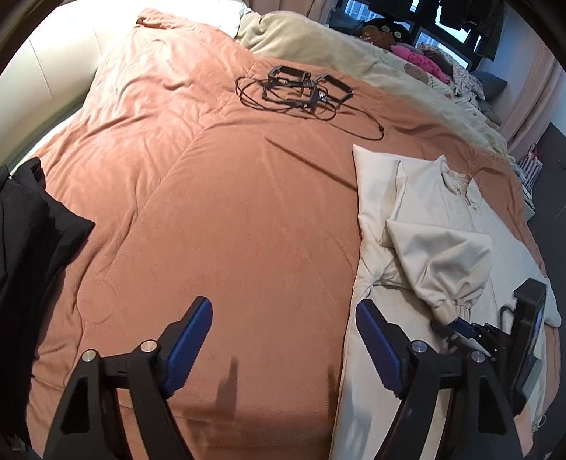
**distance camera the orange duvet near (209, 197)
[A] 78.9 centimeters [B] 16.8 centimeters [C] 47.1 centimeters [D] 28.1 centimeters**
D

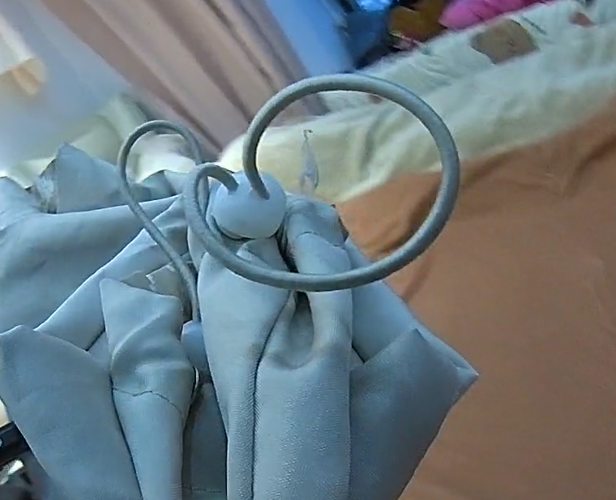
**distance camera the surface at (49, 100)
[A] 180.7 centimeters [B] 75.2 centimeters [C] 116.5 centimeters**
A

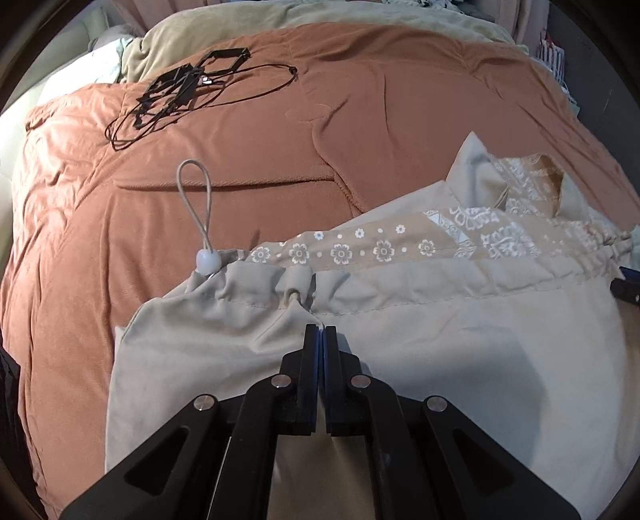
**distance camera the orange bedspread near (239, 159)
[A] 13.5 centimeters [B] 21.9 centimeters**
B

